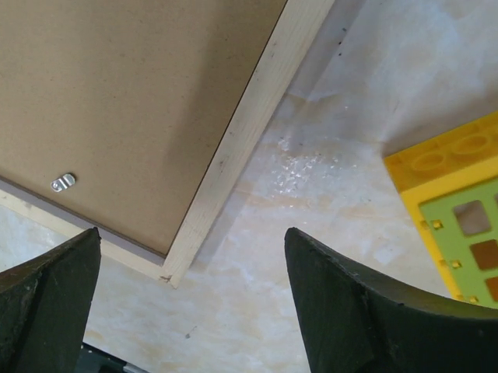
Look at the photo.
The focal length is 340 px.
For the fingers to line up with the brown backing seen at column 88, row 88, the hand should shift 5.5 centimeters to the left.
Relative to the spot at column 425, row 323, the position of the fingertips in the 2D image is higher.
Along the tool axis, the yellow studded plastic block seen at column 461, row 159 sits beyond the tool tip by 1.4 centimeters.
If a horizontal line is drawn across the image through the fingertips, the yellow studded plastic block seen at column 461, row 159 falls above it.
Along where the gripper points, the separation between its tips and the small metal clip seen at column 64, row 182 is 6.0 centimeters.
